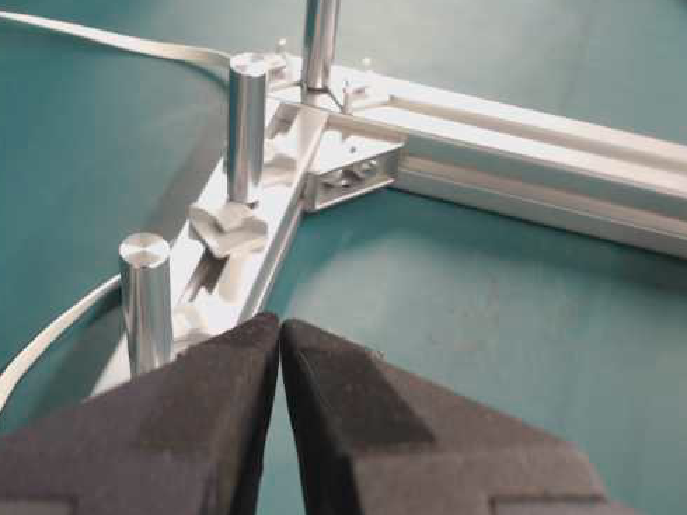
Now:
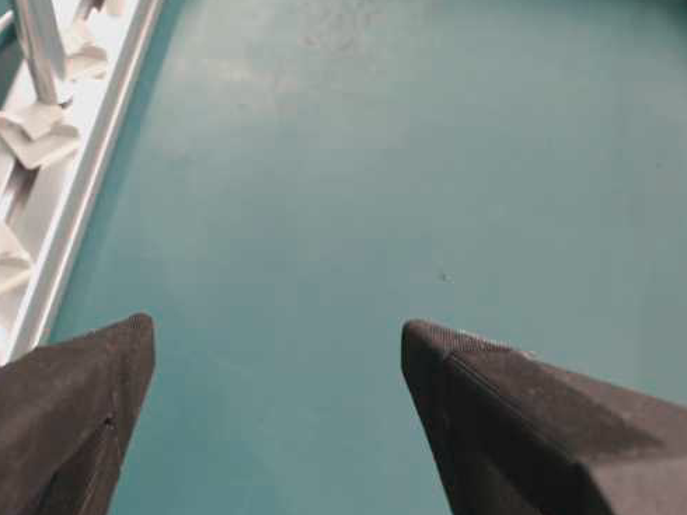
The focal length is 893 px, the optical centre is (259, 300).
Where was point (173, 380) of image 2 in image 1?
out of view
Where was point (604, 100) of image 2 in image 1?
out of view
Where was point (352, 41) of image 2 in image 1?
[480, 344]
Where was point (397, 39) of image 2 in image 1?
[530, 347]
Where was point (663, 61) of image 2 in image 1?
out of view
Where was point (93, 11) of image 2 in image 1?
[204, 291]
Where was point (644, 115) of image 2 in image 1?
out of view
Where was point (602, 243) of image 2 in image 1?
out of view
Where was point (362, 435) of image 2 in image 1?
out of view
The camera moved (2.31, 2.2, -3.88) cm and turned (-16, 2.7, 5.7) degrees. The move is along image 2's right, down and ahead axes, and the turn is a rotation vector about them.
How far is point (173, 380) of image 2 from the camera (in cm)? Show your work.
In image 1: out of view, so can't triangulate
Estimated depth ≈ 27.5 cm
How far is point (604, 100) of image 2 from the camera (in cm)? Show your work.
In image 1: out of view, so can't triangulate
Estimated depth ≈ 33.4 cm
